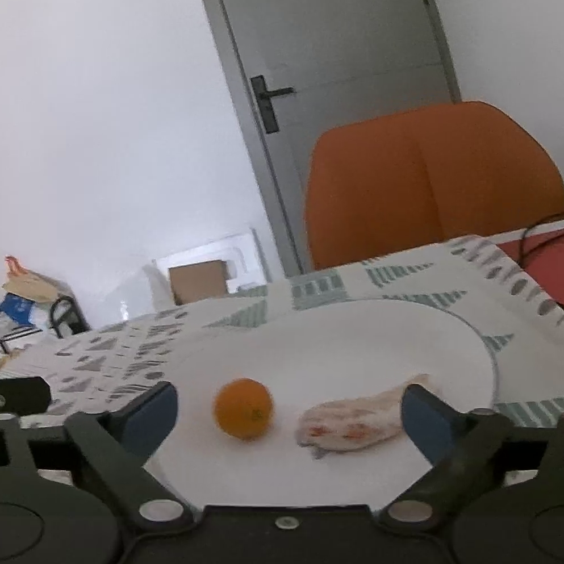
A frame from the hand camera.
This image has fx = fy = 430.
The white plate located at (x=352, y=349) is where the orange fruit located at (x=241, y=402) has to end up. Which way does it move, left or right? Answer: Right
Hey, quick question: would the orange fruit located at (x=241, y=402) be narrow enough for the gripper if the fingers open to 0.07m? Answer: Yes
